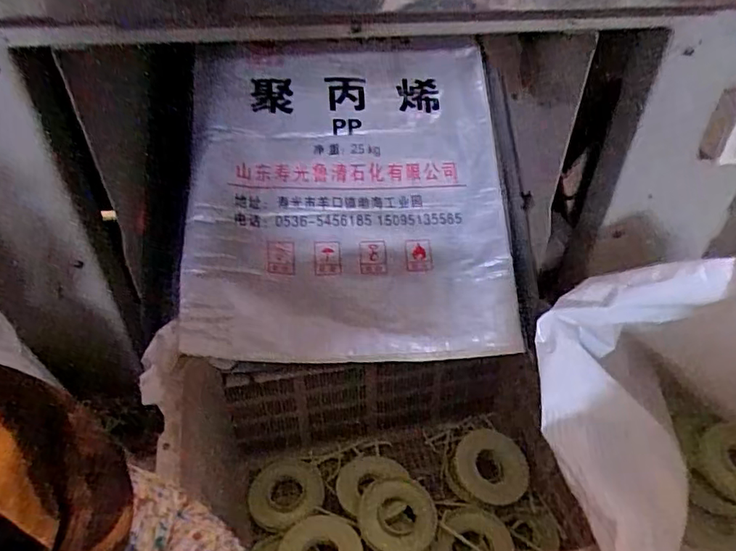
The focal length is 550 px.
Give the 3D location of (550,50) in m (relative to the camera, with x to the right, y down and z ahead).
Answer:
(0.273, -0.337, 0.820)

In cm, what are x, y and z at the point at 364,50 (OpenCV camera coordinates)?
(-0.6, -40.3, 98.2)

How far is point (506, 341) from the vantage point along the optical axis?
886mm

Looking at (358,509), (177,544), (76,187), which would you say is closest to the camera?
(177,544)

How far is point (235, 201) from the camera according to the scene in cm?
94.3

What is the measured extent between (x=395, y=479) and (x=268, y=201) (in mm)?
519

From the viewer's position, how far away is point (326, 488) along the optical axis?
3.098 ft

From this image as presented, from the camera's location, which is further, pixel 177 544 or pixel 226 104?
pixel 226 104

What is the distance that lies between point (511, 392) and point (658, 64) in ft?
1.809

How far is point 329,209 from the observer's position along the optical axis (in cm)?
94.3

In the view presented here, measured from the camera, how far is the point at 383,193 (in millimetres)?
957

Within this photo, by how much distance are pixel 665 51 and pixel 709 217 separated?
0.901 ft

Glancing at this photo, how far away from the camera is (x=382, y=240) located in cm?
93.4

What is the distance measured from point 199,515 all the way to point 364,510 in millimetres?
575

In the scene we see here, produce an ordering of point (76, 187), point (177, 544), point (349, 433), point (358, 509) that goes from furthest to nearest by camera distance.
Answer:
1. point (349, 433)
2. point (358, 509)
3. point (76, 187)
4. point (177, 544)

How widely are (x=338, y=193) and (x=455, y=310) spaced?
28.6 centimetres

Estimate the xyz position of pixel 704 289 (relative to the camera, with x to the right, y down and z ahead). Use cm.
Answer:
(37.6, 1.6, 61.4)

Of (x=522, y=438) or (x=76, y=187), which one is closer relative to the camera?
(x=76, y=187)

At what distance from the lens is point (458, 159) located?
951mm

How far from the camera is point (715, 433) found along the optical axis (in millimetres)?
921

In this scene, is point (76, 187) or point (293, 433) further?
point (293, 433)

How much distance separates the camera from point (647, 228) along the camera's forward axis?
813mm

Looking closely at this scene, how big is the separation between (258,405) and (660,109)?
2.431 ft
